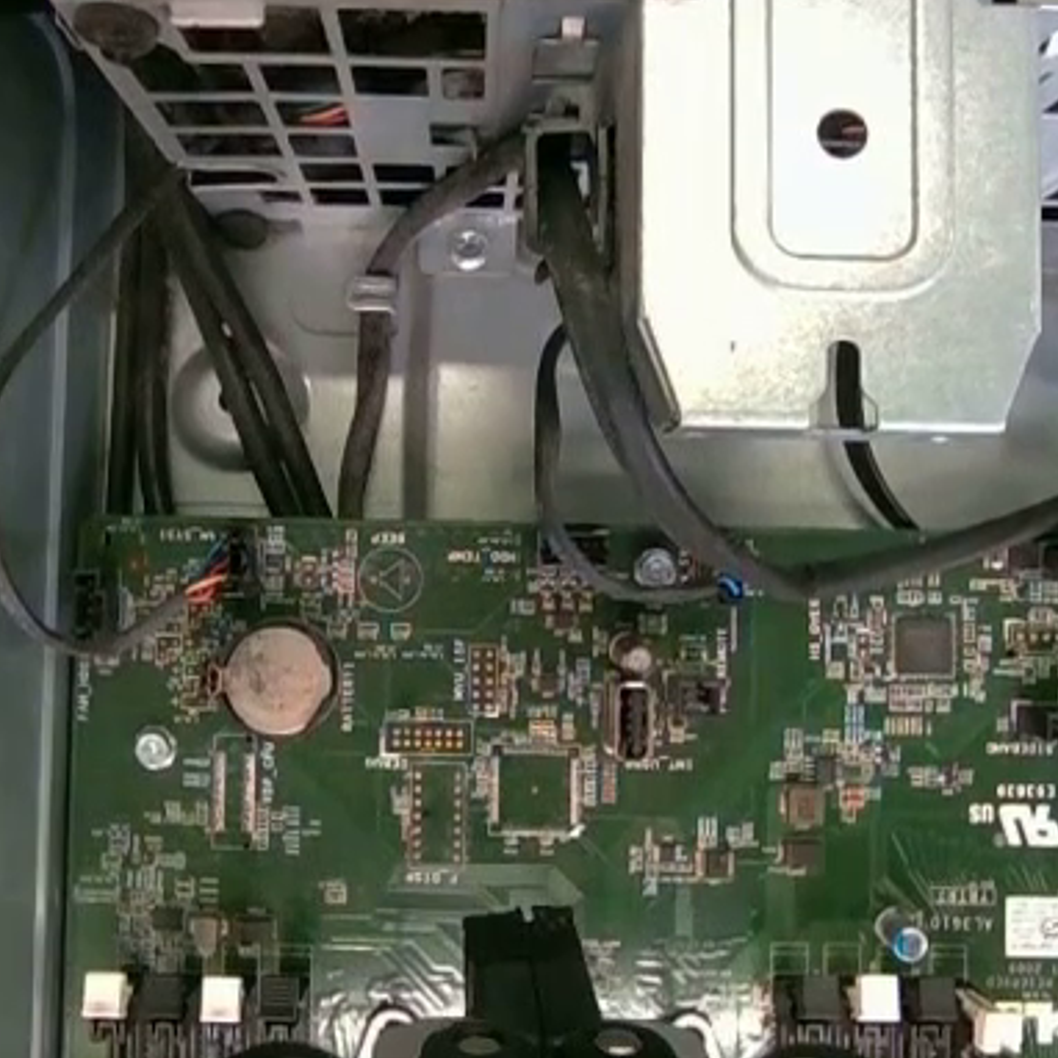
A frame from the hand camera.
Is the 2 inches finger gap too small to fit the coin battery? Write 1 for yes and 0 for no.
0

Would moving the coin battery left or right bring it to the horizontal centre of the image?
Right.

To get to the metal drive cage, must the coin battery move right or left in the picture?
Right.

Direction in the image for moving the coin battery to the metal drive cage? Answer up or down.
Up.

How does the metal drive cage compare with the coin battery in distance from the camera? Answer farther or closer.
Closer.

